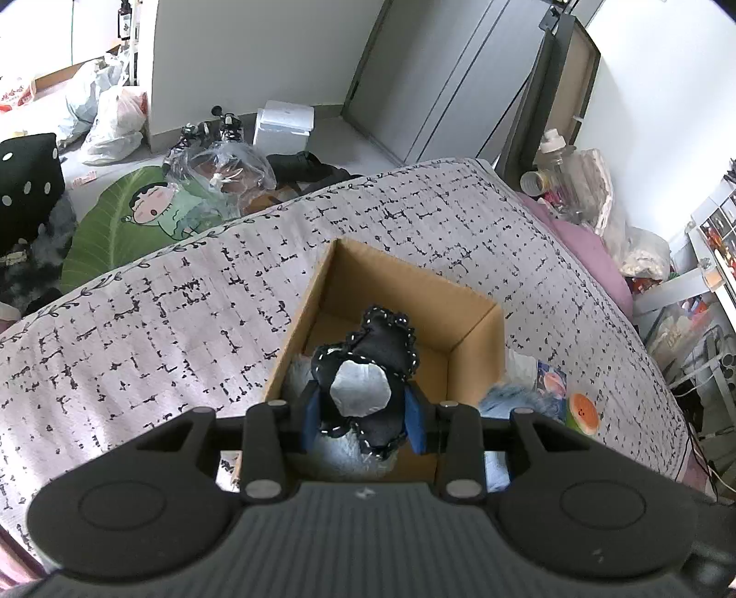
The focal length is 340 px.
1. Identify the one closer to the camera: the black stitched toy or the point at (274, 160). Tell me briefly. It may not be in the frame, in which case answer not visible.
The black stitched toy sits closer.
2. Can you see the open cardboard box? Answer yes or no.
Yes
3. Estimate the true distance between the point at (130, 413) and the point at (396, 375). Tell me briefly.
roughly 22.2 centimeters
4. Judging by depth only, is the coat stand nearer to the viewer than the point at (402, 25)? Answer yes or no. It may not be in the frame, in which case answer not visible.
not visible
